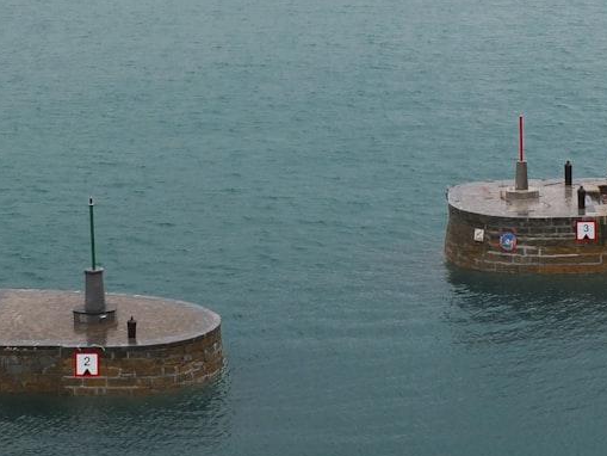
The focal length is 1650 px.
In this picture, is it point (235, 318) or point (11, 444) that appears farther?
point (235, 318)

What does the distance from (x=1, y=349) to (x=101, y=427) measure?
17.6 ft

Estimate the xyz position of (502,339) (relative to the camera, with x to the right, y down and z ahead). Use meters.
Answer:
(9.10, 5.10, 75.42)

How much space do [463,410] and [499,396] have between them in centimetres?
209

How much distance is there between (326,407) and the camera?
68181mm

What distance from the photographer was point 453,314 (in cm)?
7860

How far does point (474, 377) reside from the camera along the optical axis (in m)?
71.2

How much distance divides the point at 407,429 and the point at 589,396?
8.27 meters

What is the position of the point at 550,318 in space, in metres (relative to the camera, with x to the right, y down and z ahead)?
(11.60, 4.23, 77.54)

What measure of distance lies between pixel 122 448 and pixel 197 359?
549cm

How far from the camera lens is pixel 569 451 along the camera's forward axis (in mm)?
64256

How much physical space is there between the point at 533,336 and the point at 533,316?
2.33 m

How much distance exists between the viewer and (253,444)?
6494 centimetres

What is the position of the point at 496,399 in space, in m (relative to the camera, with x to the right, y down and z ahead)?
(8.09, 7.17, 69.12)

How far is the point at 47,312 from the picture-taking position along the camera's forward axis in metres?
70.8

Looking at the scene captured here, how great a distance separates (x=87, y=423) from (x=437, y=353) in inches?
667

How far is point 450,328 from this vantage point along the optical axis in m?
76.9

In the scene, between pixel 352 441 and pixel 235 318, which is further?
pixel 235 318

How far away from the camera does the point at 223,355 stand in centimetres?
7185

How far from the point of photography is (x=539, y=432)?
6594cm
